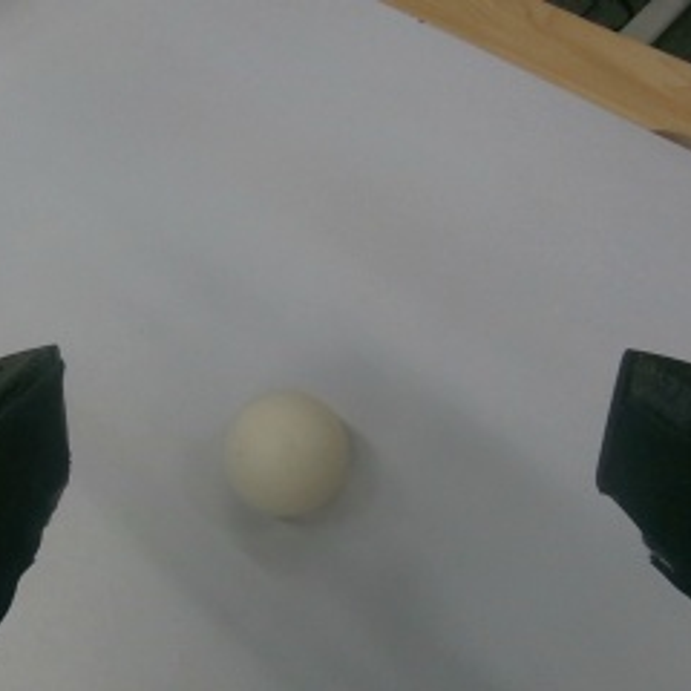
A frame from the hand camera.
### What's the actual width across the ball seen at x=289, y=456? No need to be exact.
4 centimetres

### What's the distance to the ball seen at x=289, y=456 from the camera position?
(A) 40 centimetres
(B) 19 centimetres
B

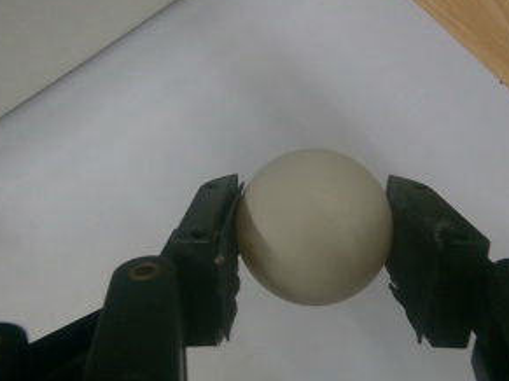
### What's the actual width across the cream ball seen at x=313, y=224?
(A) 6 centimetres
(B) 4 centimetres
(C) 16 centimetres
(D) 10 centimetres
B

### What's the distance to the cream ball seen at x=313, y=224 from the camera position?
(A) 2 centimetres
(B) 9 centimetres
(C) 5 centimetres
B

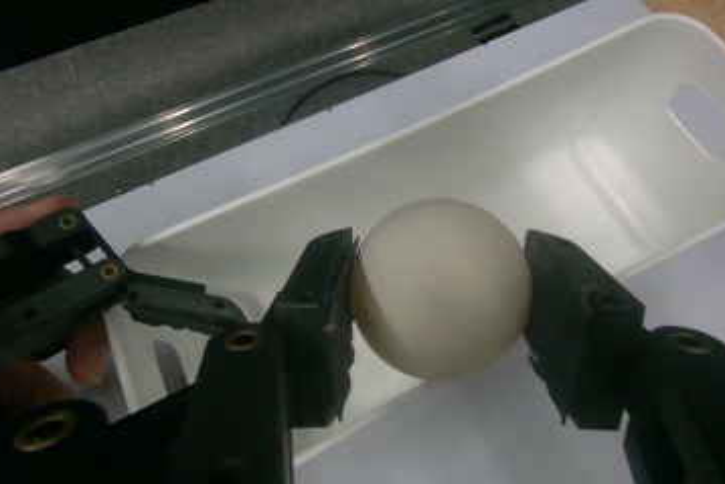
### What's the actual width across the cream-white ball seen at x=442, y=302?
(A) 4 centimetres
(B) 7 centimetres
A

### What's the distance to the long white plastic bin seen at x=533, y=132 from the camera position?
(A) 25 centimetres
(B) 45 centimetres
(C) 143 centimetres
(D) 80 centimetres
A

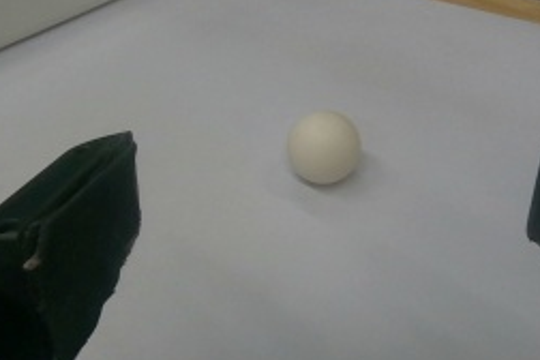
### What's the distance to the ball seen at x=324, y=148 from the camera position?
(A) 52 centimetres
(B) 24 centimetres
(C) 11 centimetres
B

